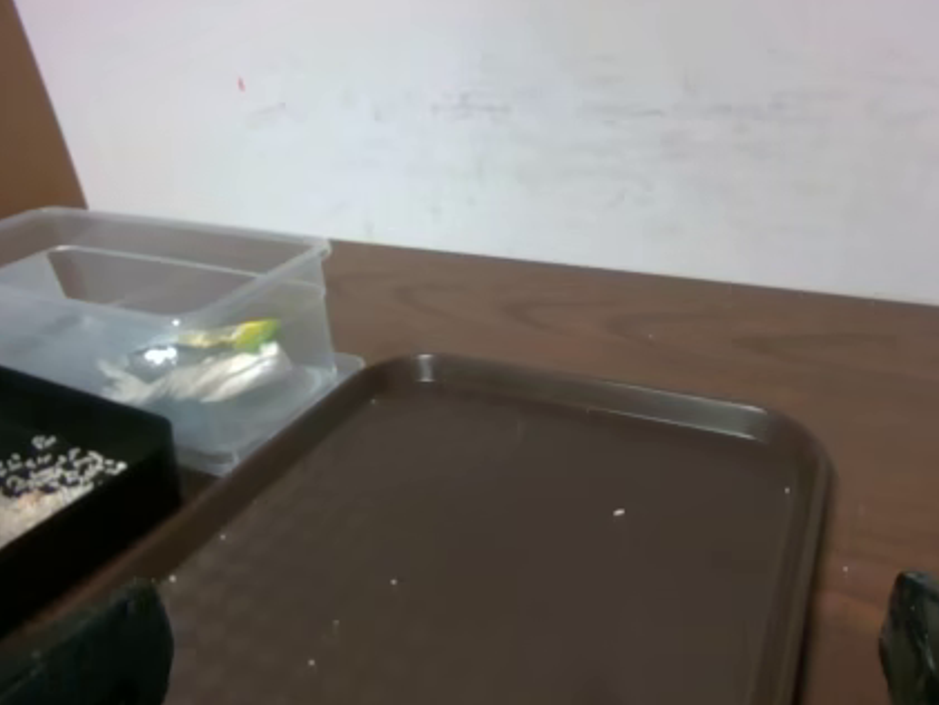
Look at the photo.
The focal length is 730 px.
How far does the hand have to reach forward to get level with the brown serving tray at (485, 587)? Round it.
7in
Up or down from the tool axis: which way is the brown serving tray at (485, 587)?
down
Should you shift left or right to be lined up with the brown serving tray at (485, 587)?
left
